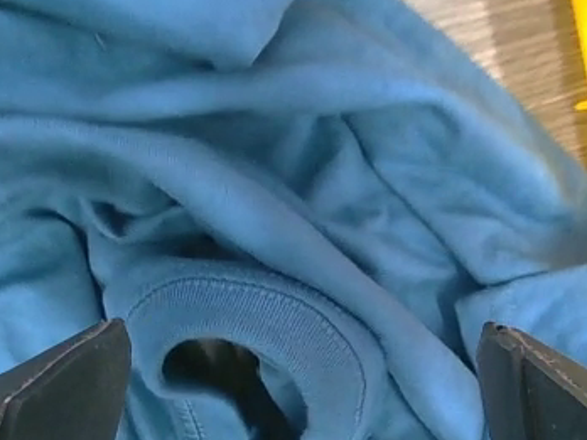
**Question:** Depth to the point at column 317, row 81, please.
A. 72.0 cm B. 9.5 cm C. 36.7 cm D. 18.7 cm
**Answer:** D

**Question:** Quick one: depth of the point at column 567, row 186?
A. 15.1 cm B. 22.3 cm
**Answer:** B

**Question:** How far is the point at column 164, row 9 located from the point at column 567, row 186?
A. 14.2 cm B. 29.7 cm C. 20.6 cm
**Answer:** A

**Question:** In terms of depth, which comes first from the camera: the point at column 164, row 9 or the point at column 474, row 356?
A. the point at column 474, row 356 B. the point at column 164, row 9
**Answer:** B

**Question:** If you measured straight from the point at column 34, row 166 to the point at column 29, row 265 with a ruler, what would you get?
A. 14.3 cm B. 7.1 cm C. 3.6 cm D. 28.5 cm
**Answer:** C

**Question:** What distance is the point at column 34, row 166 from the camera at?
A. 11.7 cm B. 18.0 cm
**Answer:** B

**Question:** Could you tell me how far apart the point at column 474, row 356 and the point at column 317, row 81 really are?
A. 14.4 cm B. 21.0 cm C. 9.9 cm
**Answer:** C

